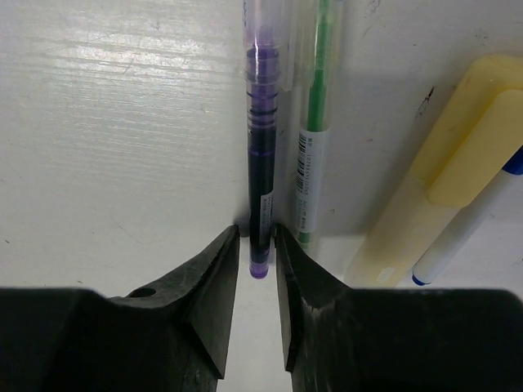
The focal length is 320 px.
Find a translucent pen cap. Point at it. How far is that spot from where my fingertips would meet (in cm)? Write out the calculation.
Where the fingertips would meet: at (256, 234), depth ≈ 14.9 cm
Translucent pen cap: at (270, 20), depth ≈ 8.5 cm
Forward = object depth − fingertip depth = 8.5 − 14.9 = -6.4 cm
Right of the fingertips ≈ 0.6 cm
Down from the fingertips ≈ -6.5 cm
Distance = √(forward² + right² + down²) = √((-6.4)² + 0.6² + (-6.5)²) = 9.1 cm
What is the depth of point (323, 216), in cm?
13.9
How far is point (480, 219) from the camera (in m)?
0.128
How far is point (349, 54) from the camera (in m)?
0.093
